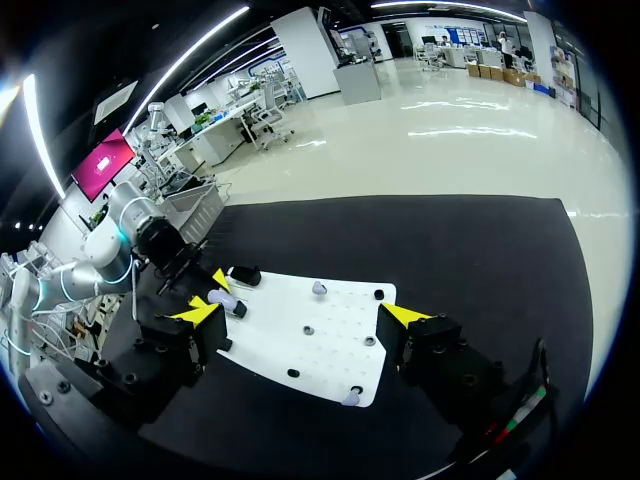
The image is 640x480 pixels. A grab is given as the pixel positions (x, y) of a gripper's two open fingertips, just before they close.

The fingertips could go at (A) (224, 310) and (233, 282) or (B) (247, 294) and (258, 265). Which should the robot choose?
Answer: B

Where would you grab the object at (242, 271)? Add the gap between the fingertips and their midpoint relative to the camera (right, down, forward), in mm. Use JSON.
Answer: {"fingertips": [[232, 281], [268, 267]], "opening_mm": 75, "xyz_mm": [-100, 71, 348]}

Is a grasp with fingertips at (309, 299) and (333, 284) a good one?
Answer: Yes

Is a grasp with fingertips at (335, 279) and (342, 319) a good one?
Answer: No

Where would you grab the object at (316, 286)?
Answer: [[323, 305], [324, 282]]

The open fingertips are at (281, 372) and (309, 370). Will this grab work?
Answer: Yes

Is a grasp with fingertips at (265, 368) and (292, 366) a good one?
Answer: No

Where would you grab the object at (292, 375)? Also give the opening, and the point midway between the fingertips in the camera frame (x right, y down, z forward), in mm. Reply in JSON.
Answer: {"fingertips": [[285, 371], [305, 374]], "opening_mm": 28, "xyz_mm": [-16, 171, 219]}

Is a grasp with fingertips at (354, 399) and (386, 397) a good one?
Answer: No

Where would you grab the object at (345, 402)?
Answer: [[337, 393], [372, 395]]

